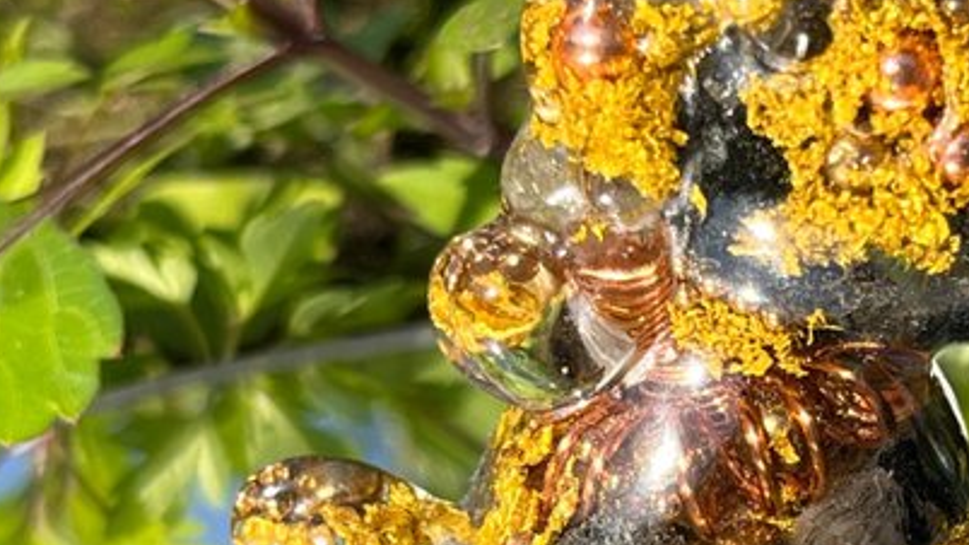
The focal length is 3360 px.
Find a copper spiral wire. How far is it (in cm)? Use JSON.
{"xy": [731, 437], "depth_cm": 19.4}
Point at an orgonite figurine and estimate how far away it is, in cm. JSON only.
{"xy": [758, 295], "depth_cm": 18.9}
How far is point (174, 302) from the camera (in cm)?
31.2
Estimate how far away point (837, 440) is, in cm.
19.7
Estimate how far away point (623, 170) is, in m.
0.19
